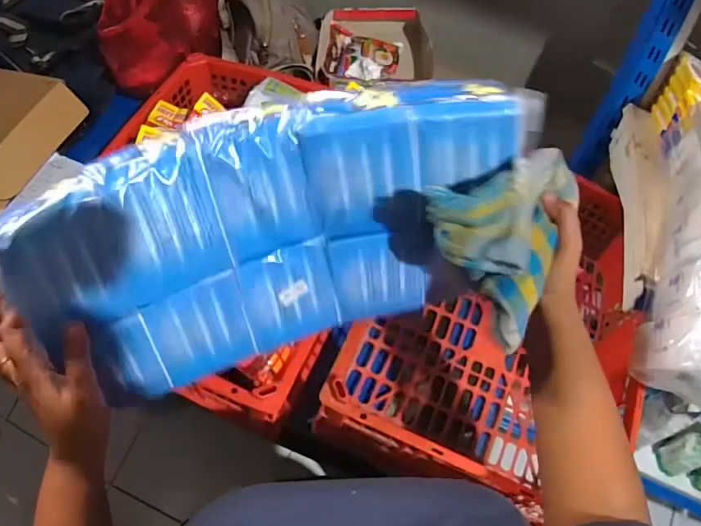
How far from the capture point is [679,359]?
38.0cm

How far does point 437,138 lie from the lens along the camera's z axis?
1.153ft

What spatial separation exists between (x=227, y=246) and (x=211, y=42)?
1.760 ft

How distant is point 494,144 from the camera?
0.355m

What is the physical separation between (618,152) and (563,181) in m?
0.365

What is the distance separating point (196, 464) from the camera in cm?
114.5

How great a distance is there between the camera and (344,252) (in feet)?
1.343

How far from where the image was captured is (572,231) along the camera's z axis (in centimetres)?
37.5

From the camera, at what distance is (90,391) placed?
0.998 feet

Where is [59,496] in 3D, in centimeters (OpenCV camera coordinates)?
(-20.7, 17.0, 29.4)

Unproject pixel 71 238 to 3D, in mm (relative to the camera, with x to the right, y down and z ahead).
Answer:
(-182, -20, 297)

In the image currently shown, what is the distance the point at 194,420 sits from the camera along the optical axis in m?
1.154

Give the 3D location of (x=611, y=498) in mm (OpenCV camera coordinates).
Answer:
(213, 167, 322)

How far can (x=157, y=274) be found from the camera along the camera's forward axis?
342 millimetres

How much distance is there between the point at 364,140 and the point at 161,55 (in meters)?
0.565
